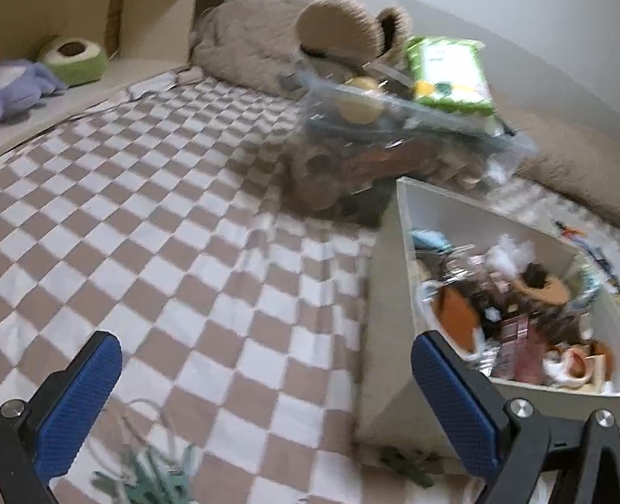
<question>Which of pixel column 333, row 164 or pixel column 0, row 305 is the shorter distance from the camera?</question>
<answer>Pixel column 0, row 305</answer>
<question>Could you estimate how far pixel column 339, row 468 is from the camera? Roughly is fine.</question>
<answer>22 centimeters</answer>
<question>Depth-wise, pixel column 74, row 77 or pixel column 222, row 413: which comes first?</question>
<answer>Pixel column 222, row 413</answer>
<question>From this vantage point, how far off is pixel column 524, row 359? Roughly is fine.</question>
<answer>24 centimeters</answer>
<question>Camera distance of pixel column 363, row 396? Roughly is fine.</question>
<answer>27 centimeters</answer>
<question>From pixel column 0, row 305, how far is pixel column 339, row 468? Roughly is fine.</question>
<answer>31 centimeters</answer>
